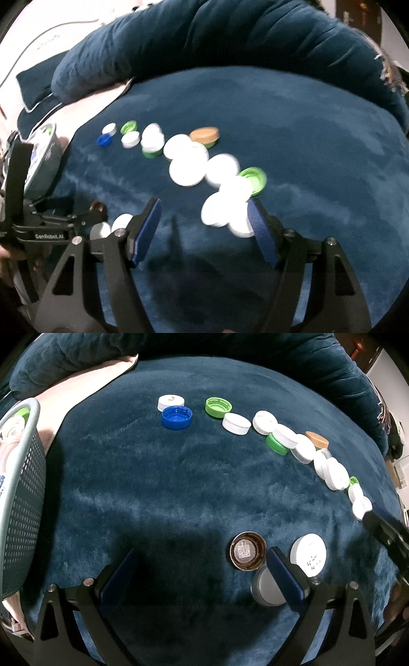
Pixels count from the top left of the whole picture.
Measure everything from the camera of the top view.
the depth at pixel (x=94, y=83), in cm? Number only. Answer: 46.5
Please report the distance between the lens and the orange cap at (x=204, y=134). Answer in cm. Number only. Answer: 20.0
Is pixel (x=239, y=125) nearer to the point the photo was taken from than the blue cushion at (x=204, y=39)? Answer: yes
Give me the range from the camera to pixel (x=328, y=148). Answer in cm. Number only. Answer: 18.6
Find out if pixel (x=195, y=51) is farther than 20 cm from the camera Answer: yes
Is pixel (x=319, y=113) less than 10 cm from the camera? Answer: no
